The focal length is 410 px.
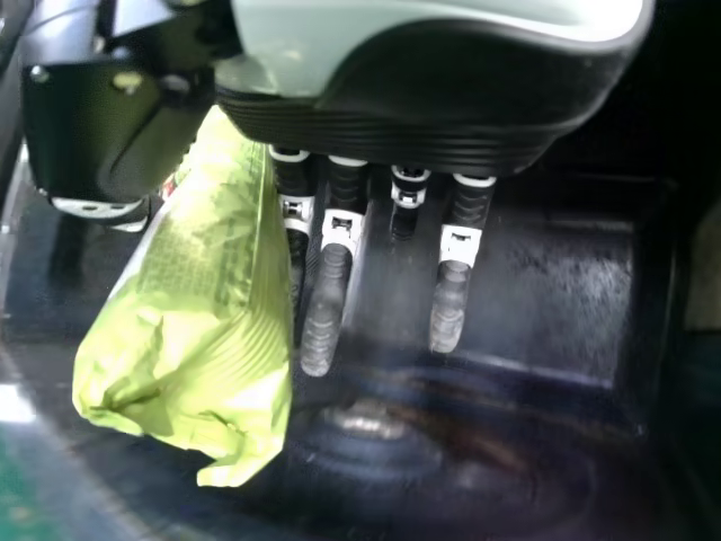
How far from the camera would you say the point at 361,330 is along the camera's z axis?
38.2cm

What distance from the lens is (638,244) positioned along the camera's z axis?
29.7 centimetres

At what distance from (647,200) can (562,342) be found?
0.450ft

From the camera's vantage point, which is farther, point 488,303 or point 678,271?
point 488,303

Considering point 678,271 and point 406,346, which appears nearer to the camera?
point 678,271

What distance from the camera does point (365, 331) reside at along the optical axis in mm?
381

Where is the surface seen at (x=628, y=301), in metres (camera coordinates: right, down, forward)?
(0.205, 0.047, 0.295)

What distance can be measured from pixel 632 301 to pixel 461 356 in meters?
0.155

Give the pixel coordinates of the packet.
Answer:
[203,306]

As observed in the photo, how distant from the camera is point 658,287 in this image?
0.270 meters

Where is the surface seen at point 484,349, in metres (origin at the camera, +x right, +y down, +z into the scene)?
(0.095, 0.093, 0.347)

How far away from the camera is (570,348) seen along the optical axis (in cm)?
31.6

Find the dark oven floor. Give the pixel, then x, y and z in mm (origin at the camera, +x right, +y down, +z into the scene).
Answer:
(541, 306), at (141, 53, 332)

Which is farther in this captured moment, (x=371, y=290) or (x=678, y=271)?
(x=371, y=290)

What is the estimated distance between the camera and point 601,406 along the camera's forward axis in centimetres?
27.8

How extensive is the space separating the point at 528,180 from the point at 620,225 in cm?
8.7

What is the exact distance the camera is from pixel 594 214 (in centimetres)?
31.6

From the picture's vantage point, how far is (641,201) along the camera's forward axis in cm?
28.9

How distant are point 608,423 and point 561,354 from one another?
0.248ft
